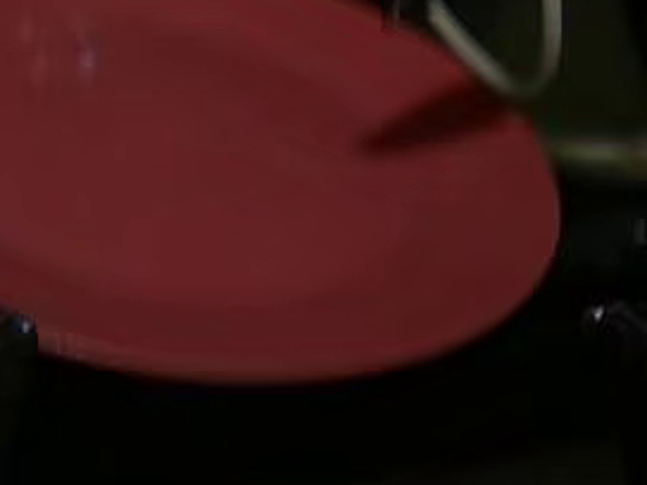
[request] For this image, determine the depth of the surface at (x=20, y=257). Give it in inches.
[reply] Around 8.6 inches.
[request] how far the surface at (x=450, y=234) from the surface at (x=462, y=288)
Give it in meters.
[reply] Around 0.028 meters.
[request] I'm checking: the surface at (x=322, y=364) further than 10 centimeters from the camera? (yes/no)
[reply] Yes.
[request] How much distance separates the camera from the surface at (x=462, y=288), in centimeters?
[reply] Around 24.2 centimeters.
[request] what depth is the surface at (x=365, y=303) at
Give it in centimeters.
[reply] Around 23.5 centimeters.
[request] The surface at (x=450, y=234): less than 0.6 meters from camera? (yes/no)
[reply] Yes.
